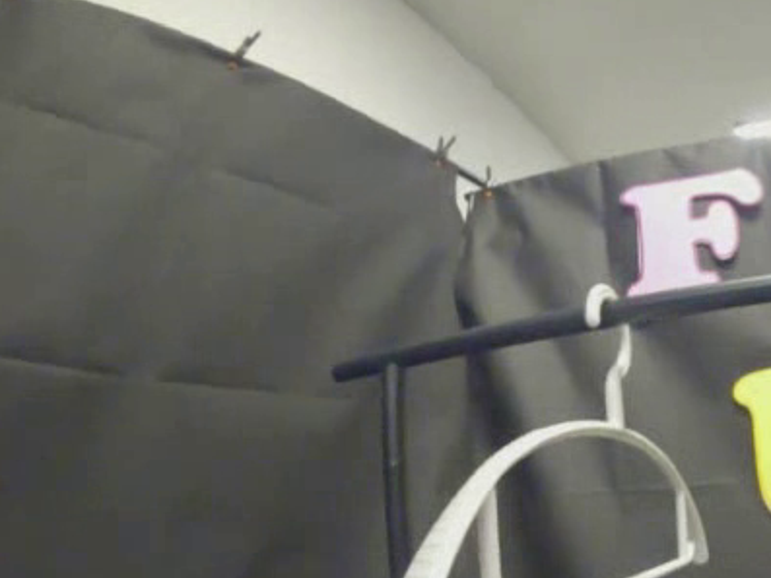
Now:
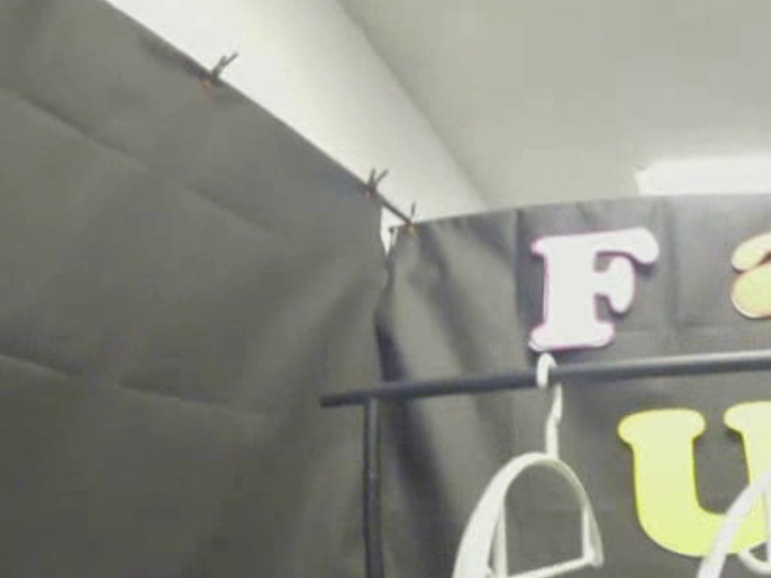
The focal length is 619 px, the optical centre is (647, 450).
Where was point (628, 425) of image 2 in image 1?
[744, 387]
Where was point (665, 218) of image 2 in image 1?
[765, 158]
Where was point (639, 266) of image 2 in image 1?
[742, 209]
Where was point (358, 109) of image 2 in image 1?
[414, 80]
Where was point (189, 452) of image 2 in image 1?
[238, 447]
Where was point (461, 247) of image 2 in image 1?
[543, 206]
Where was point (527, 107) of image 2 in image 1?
[606, 67]
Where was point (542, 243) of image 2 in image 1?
[632, 193]
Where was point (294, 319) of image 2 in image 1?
[358, 295]
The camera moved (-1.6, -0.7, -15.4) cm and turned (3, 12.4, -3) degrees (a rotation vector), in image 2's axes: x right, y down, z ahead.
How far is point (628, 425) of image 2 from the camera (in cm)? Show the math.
In image 1: (744, 387)
Lens distortion: too large to triangulate
Depth by eye ≈ 117.8 cm
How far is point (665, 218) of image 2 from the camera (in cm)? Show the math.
In image 1: (765, 158)
Lens distortion: too large to triangulate
Depth by eye ≈ 130.5 cm
